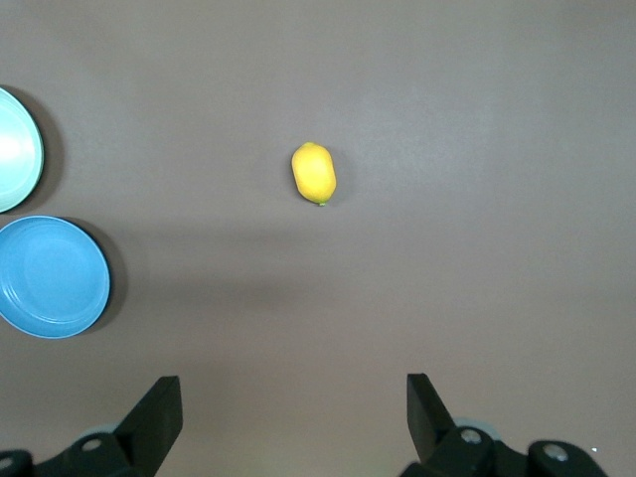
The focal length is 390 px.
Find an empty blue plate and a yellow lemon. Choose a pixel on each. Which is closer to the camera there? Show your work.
Empty blue plate: at (51, 276), depth ≈ 62.3 cm
Yellow lemon: at (313, 173), depth ≈ 54.2 cm
Compare the depths: 54.2 < 62.3
Answer: yellow lemon
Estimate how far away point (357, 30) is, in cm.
55.9
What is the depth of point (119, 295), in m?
0.634
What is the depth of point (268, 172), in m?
0.596
